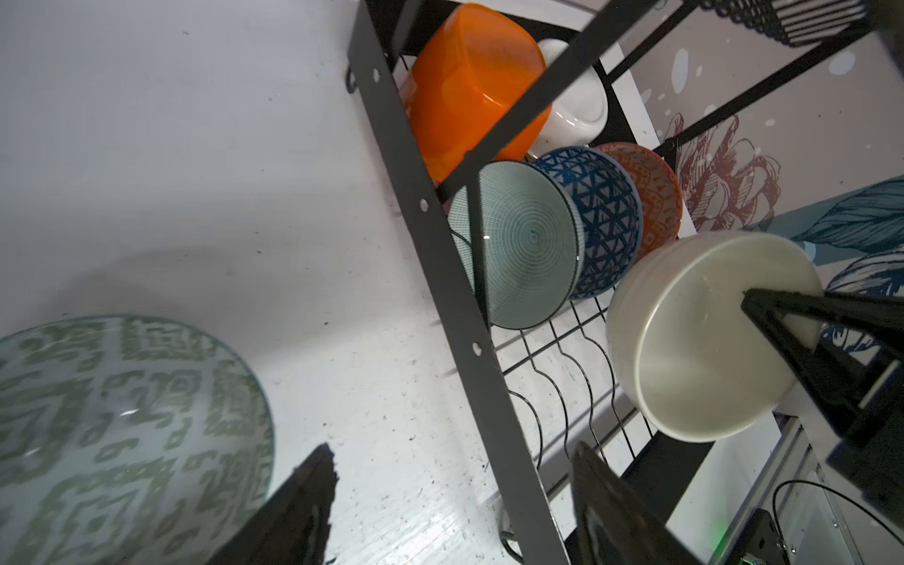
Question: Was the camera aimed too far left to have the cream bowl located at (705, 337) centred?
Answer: yes

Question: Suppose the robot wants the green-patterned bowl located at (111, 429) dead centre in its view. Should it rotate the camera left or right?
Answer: left

